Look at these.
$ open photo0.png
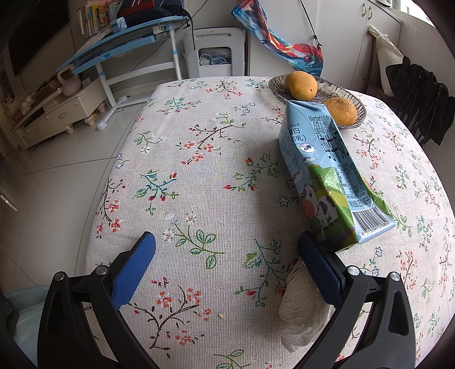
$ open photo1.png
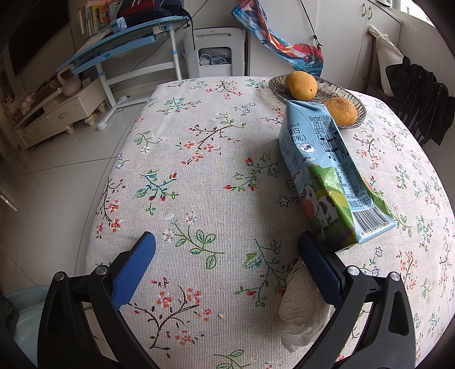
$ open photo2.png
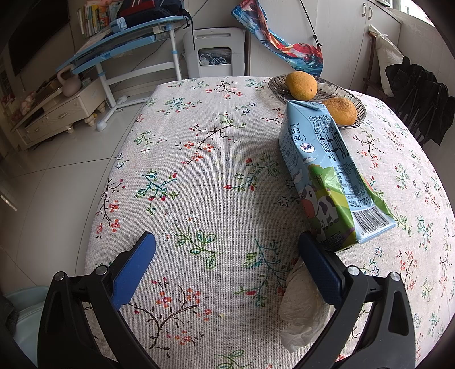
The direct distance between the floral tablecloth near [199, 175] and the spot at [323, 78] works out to 1.25m.
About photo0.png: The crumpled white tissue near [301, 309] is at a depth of 0.07m.
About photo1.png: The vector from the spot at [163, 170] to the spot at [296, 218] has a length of 0.11m.
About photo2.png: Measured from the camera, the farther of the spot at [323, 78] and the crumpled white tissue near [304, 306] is the spot at [323, 78].
